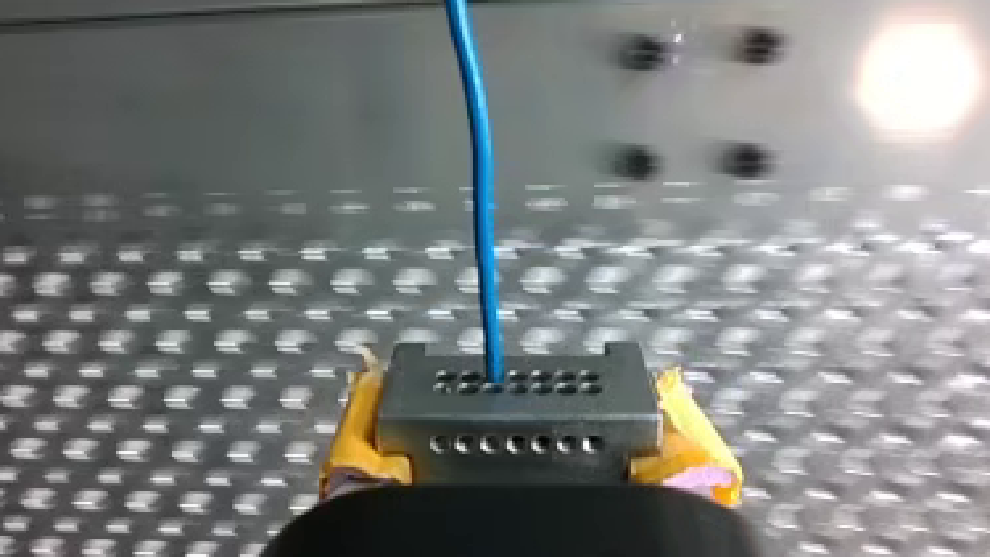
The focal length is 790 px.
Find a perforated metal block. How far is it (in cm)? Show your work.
Location: (555, 426)
Opposite edges: (381, 413), (658, 413)
Span in the image = 658 - 381 = 277 px
Physical span ~ 3.9 cm
Depth = focal length * physical span / span in the image = 790 * 3.9 / 277 = 11.1 cm
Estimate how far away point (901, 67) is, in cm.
21.2
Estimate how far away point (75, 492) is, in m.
0.283
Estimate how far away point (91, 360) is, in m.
0.266
